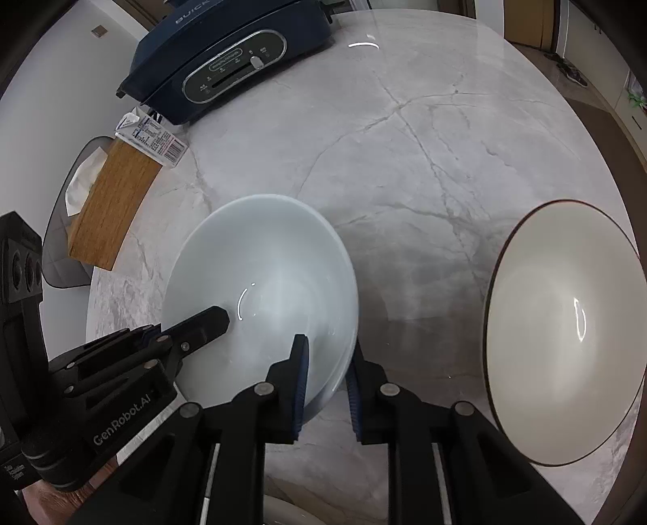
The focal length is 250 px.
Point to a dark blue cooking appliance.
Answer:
(226, 60)

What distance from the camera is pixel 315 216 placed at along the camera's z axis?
0.109 m

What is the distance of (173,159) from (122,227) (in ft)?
0.467

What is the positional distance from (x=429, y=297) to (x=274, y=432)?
0.387ft

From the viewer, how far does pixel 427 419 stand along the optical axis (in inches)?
2.65

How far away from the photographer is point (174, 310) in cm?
14.2

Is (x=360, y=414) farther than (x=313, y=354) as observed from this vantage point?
No

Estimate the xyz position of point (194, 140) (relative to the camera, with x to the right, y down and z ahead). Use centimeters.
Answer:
(-19.3, -20.8, 29.1)

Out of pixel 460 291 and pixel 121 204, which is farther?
pixel 121 204

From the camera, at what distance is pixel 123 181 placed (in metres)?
0.266

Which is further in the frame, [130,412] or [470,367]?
[470,367]

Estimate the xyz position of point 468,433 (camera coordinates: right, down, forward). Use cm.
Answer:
(4.3, 4.6, 5.5)

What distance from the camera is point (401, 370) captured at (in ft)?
0.457

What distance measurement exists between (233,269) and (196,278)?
0.088 feet

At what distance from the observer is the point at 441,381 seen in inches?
5.09

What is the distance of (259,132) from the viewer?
23.7 centimetres

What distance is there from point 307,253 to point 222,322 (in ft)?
0.245

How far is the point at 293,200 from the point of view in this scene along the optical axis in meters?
0.115

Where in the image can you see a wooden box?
[109, 210]
